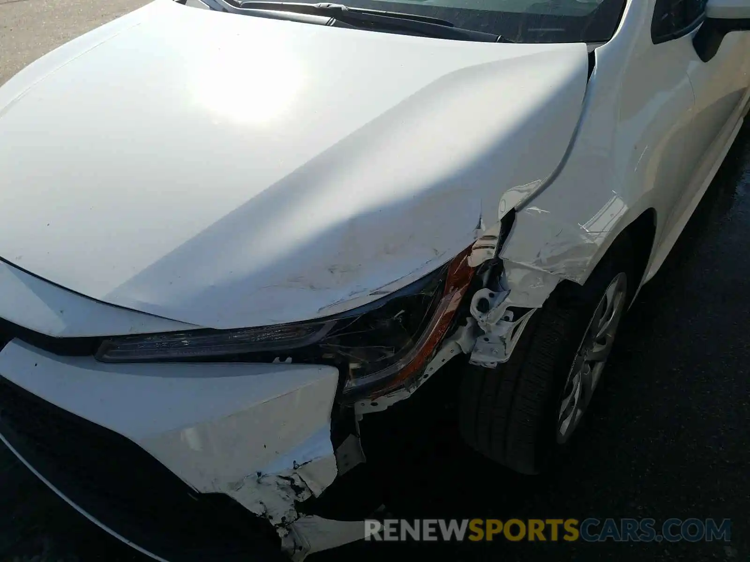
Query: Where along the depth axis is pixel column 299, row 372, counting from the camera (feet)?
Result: about 5.6ft
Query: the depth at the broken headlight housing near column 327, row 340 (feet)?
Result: about 5.7ft
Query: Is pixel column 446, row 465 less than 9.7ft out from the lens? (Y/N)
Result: Y
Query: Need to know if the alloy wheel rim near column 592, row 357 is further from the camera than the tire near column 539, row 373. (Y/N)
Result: Y
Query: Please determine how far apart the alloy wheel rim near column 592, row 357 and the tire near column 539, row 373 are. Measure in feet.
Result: about 1.2ft
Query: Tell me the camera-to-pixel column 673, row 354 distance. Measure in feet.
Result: about 8.5ft
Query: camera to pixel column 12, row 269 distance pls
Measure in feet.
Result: about 6.0ft
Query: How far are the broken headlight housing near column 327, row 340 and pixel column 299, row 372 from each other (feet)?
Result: about 0.3ft
